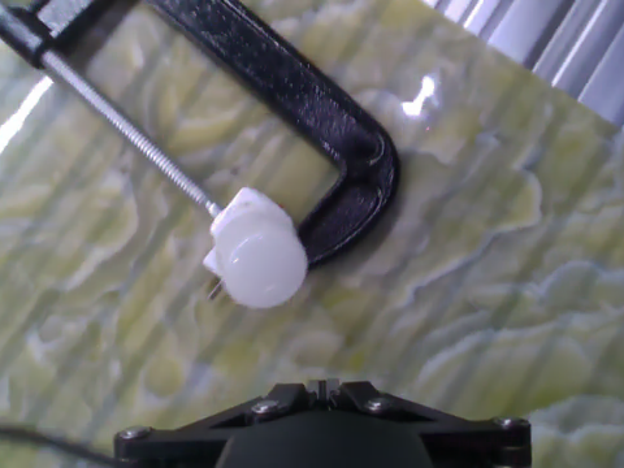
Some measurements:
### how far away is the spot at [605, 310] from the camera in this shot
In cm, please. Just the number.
42.1

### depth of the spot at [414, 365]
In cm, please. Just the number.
42.3

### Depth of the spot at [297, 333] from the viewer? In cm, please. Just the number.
42.8

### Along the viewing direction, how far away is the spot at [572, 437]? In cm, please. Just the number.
41.3

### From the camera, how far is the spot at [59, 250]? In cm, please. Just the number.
43.9

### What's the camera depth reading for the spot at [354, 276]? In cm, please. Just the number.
43.0

